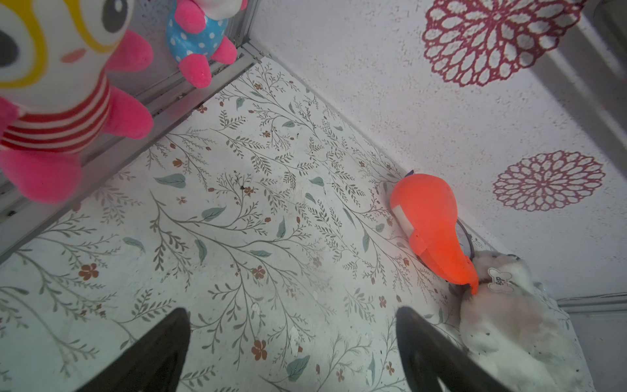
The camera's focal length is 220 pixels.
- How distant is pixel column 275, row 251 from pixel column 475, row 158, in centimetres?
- Around 50.9 centimetres, point to point.
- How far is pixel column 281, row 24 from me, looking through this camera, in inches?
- Estimated at 17.9 inches.
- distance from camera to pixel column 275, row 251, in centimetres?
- Close to 28.6 centimetres.
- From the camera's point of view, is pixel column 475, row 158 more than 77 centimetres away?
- No
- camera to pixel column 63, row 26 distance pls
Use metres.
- I'd estimate 0.104 metres.
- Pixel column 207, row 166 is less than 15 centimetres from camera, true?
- No
